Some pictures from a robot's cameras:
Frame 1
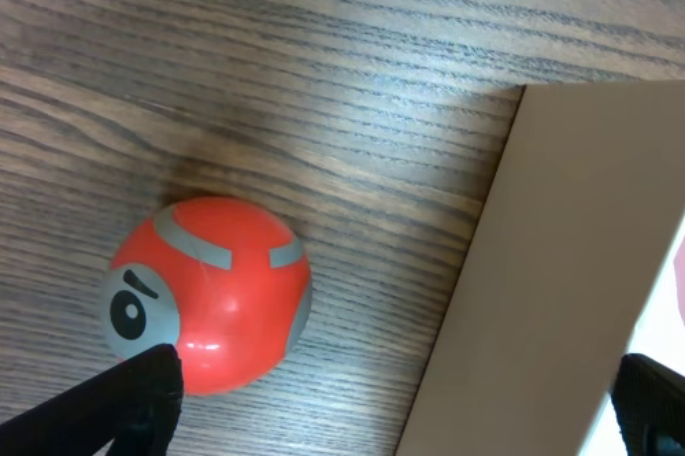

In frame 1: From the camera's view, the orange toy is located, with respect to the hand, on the left.
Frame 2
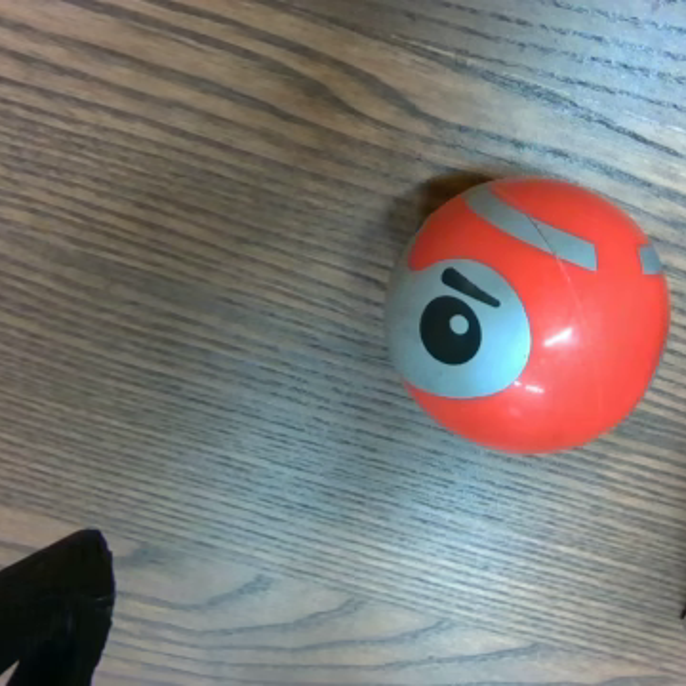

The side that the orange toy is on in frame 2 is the right.
